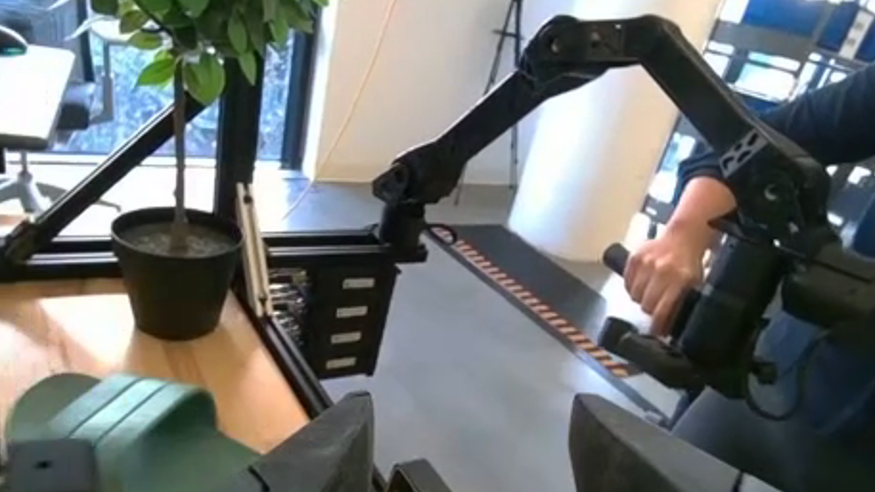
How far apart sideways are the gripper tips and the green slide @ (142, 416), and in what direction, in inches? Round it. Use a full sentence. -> The side offset from the fingertips to the green slide @ (142, 416) works out to 8 in to the left.
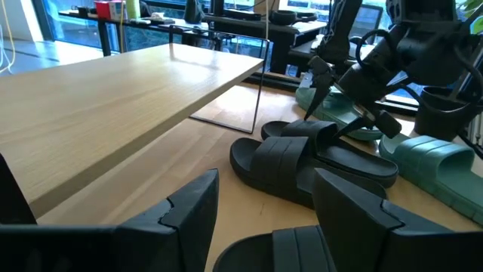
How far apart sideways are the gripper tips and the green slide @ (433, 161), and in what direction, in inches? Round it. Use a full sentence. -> The side offset from the fingertips to the green slide @ (433, 161) works out to 11 in to the right.
